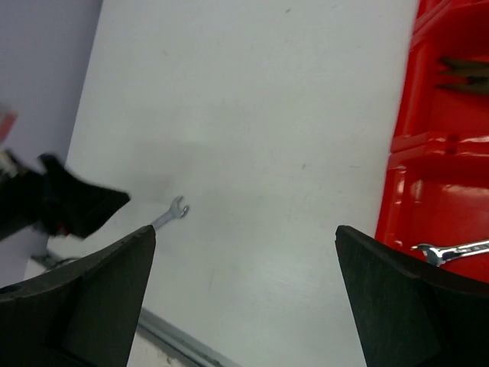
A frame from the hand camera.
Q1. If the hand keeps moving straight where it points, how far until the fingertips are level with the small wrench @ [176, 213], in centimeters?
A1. Around 21cm forward.

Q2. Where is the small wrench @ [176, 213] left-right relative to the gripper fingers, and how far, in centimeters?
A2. Maybe 11cm left.

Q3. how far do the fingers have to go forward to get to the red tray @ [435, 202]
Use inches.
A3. Roughly 4in ahead of the tips.

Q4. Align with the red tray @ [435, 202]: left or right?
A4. For the red tray @ [435, 202], it's right.

